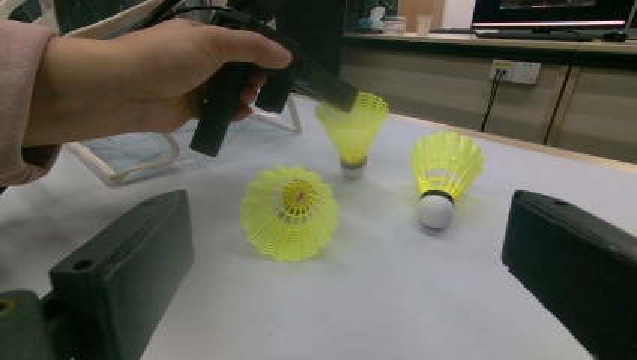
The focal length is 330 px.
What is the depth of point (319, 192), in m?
0.236
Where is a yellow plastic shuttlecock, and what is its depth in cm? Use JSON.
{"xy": [289, 204], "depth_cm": 25.8}
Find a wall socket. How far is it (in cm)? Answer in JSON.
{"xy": [523, 71], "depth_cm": 135.0}
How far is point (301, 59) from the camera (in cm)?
24.7
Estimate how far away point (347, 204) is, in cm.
28.9
